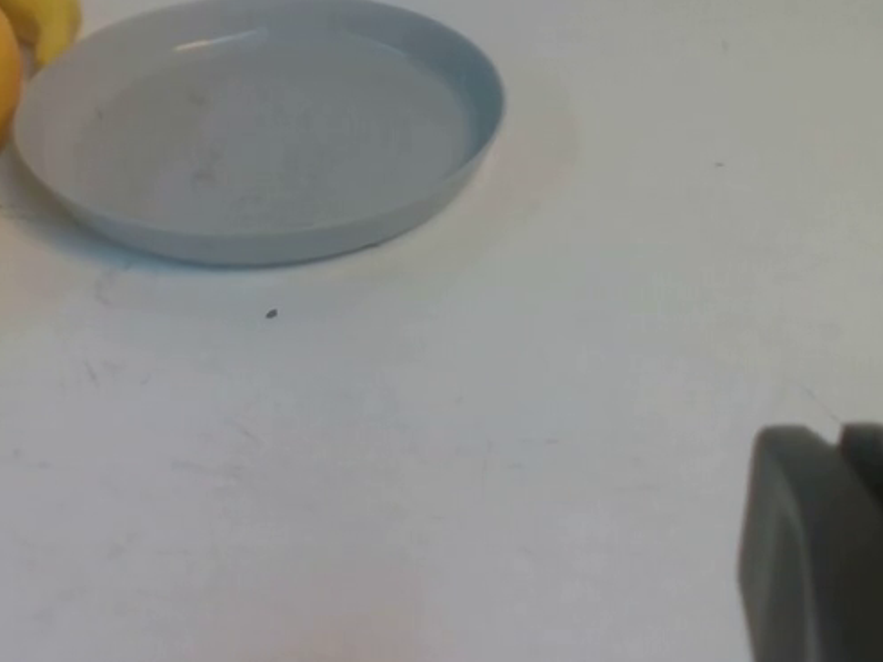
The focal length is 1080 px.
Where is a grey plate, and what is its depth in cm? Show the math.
Pixel: (258, 129)
Opposite edges: (15, 129), (495, 129)
Apparent span = 495 - 15 = 480 px
Real span ~ 19.0 cm
Depth = focal length * real span / apparent span = 1080 * 19.0 / 480 = 42.8 cm
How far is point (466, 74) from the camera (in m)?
0.484
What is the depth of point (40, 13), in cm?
49.0
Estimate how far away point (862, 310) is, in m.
0.378
